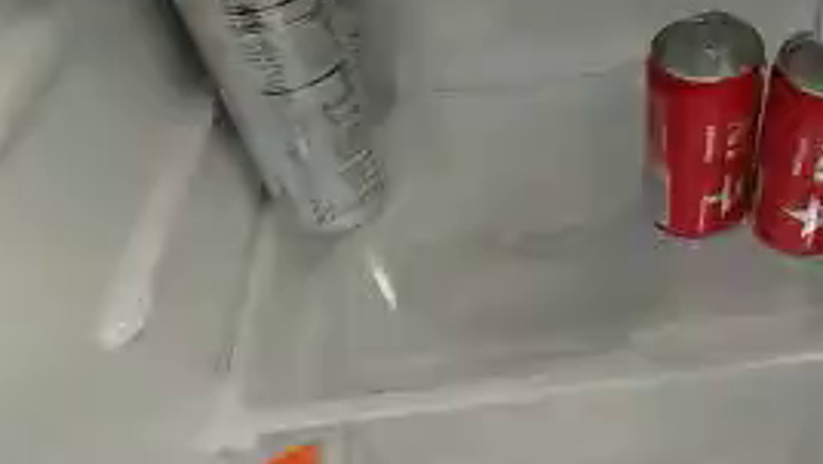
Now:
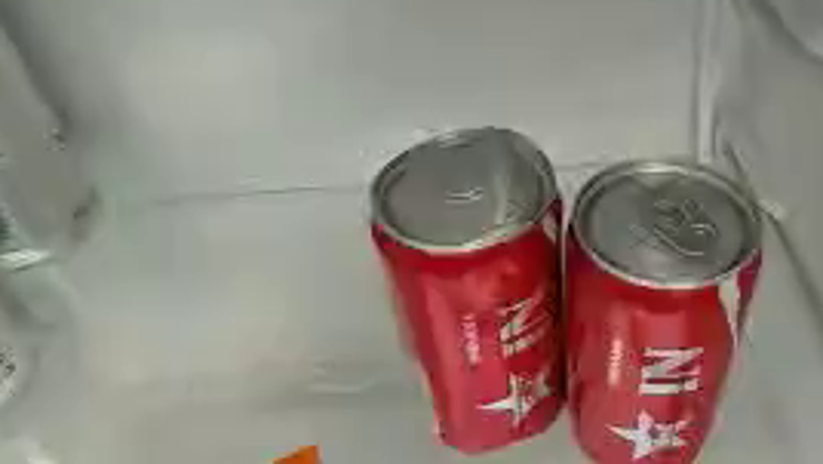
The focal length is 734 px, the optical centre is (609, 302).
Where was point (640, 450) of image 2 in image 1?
[808, 227]
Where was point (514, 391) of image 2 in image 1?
[725, 188]
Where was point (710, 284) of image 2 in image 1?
out of view
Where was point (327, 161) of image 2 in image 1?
[546, 59]
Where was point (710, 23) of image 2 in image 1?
out of view
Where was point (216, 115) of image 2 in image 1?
[476, 24]
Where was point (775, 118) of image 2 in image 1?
out of view
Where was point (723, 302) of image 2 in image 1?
out of view
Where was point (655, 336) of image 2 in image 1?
out of view
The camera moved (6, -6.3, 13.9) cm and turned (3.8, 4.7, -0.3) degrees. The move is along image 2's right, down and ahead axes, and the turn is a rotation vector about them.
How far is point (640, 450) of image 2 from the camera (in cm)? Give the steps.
Same point in image 1: (808, 227)
Lens distortion: small
Without the rotation = (808, 227) rotated by (-3.8, -4.7, 0.3) degrees = (744, 278)
Parallax in y = 278 - 450 = -172 px
Pixels from centre = 278 - 302 = -24 px
Depth = (focal length * move down - pixels from centre * move ahead) / parallax = (734 * (-6.3) - (-24) * 13.9) / (-172) = (-4624.2 - (-333.6)) / (-172) = -4290.6 / (-172) = 24.9 cm
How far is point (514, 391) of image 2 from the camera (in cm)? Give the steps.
Same point in image 1: (725, 188)
Lens distortion: small
Without the rotation = (725, 188) rotated by (-3.8, -4.7, 0.3) degrees = (664, 239)
Parallax in y = 239 - 391 = -152 px
Pixels from centre = 239 - 302 = -63 px
Depth = (focal length * move down - pixels from centre * move ahead) / parallax = (734 * (-6.3) - (-63) * 13.9) / (-152) = (-4624.2 - (-875.7)) / (-152) = -3748.5 / (-152) = 24.7 cm
